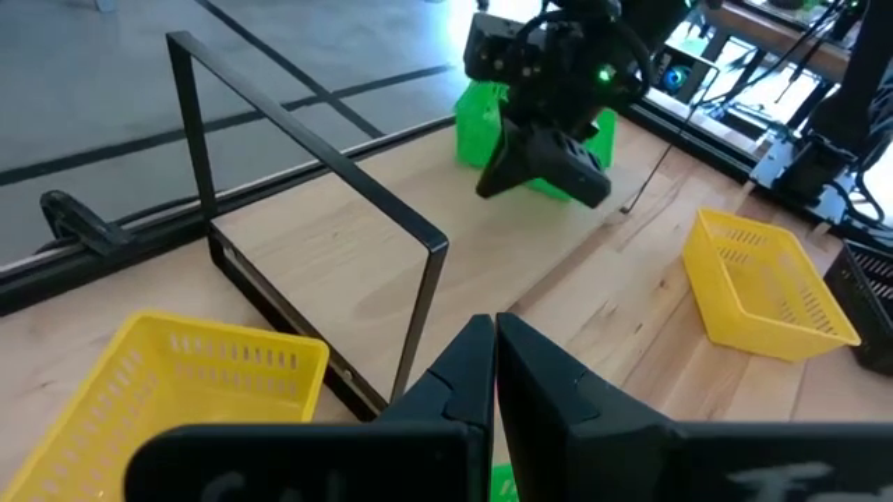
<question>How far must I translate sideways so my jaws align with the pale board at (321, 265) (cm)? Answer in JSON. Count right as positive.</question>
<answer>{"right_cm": -10.5}</answer>
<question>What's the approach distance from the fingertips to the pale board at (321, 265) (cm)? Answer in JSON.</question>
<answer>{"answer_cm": 21.0}</answer>
